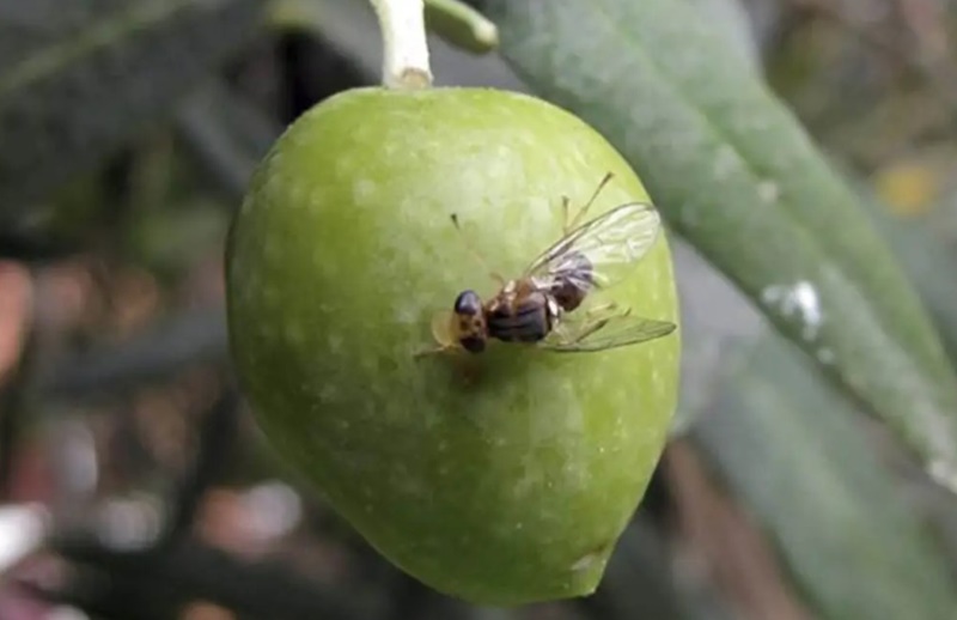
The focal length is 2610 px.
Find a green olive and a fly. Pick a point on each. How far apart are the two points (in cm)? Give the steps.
Green olive: pixel (457, 415), depth ≈ 9.7 cm
Fly: pixel (562, 290), depth ≈ 10.0 cm
Gap in the image plane ≈ 0.6 cm
Depth gap = 10.0 - 9.7 = 0.3 cm
Total distance = √(gap in the image plane² + depth gap²) = √(0.6² + 0.3²) = 0.7 cm
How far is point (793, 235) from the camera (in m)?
0.128
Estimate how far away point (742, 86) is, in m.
0.128
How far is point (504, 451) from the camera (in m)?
0.097
